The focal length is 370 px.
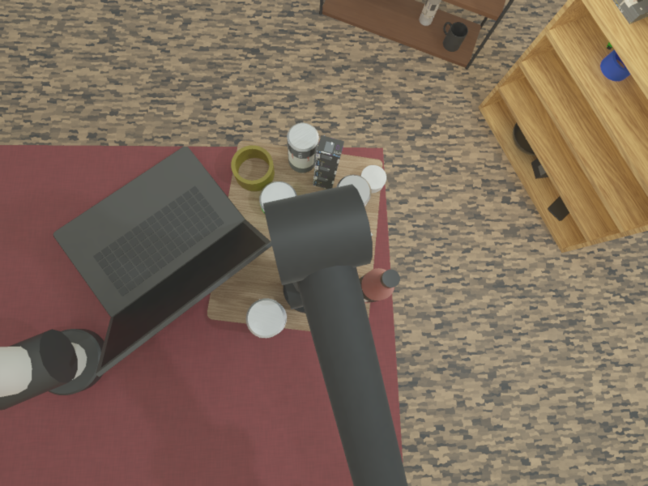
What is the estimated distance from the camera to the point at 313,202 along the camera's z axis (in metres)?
0.34

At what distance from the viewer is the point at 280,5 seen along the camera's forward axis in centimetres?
171.3

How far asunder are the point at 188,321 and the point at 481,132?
57.72 inches

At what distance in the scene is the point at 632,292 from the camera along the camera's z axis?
1539mm

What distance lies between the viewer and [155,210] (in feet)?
2.72

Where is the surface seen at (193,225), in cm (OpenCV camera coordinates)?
(-29.3, -3.9, 82.7)

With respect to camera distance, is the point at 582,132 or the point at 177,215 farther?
the point at 582,132

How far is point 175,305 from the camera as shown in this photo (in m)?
0.64

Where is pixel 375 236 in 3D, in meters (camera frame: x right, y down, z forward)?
(0.120, -0.014, 0.863)

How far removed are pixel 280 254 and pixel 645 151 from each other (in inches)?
53.13

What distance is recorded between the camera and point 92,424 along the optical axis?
2.435 ft

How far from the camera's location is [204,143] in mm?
1546

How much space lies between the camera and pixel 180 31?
164.9 centimetres

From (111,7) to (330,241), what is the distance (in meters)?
1.94

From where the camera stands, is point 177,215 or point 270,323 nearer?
point 270,323

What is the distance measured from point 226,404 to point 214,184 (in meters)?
0.48

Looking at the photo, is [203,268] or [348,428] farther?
[203,268]
